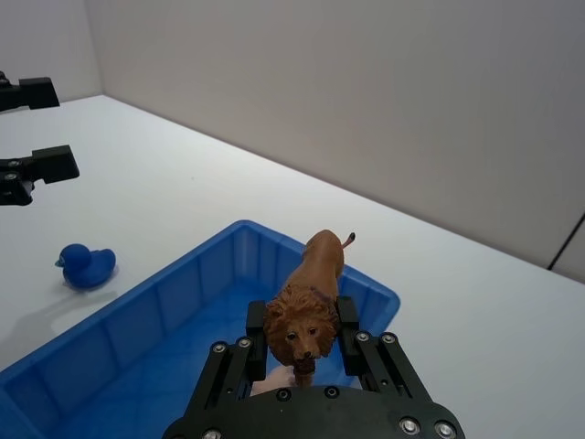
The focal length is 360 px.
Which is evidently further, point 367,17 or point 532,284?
point 367,17

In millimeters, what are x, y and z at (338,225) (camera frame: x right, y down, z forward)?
(67, 8, 500)

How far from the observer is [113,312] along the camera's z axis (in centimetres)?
26.4

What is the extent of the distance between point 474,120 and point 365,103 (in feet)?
0.479

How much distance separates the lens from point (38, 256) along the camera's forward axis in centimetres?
40.6

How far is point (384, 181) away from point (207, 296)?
0.322m

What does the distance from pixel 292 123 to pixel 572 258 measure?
0.431m

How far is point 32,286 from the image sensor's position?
14.55 inches

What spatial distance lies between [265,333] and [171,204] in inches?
15.52

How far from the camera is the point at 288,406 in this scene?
10.7cm

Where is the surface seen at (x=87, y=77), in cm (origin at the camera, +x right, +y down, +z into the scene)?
(-46.9, -32.9, 82.3)

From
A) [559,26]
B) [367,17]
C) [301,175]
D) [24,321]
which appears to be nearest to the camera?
[24,321]

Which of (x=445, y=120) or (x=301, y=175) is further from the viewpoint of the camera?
(x=301, y=175)

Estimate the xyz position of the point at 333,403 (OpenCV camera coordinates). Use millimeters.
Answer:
(13, 55, 107)

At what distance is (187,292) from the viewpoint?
0.329 meters

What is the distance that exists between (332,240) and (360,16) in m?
0.394

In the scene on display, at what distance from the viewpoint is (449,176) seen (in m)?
0.485

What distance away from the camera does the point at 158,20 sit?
0.666 metres

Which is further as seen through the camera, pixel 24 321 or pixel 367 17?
pixel 367 17

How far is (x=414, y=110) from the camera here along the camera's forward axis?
475 millimetres

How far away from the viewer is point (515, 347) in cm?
35.2

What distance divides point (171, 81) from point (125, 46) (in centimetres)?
14.2

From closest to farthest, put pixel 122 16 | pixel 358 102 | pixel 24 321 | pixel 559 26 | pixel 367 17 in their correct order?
1. pixel 24 321
2. pixel 559 26
3. pixel 367 17
4. pixel 358 102
5. pixel 122 16
